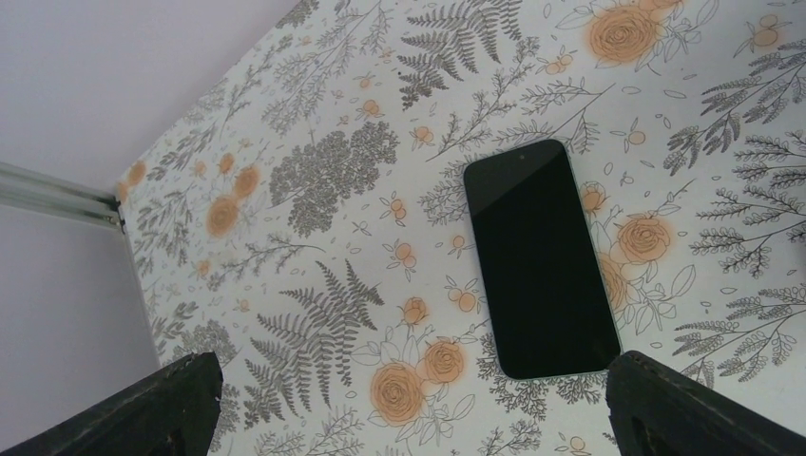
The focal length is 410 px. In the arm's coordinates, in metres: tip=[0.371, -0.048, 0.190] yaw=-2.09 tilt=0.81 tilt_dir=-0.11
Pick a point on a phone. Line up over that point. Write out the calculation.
Phone: pixel (555, 334)
Where the gripper would land: (528, 358)
Error right in the picture ≈ 0.017 m
Error up in the picture ≈ 0.013 m
Picture right, in the arm's axes = (cos(yaw), sin(yaw)) = (cos(-2.09), sin(-2.09)) = (-0.496, -0.868)
Picture up, in the arm's axes = (-sin(yaw), cos(yaw)) = (0.868, -0.496)
Move = error right * picture right + error up * picture up = 0.017 * (-0.496, -0.868) + 0.013 * (0.868, -0.496) = (0.003, -0.021) m
Goal = tip + move = (0.371, -0.048) + (0.003, -0.021) = (0.374, -0.069) m
Distance to move = sqrt(0.003^2 + (-0.021)^2) = 0.021 m
Lined up before moving (within 0.02 m)? 0.021 >= 0.02, so no
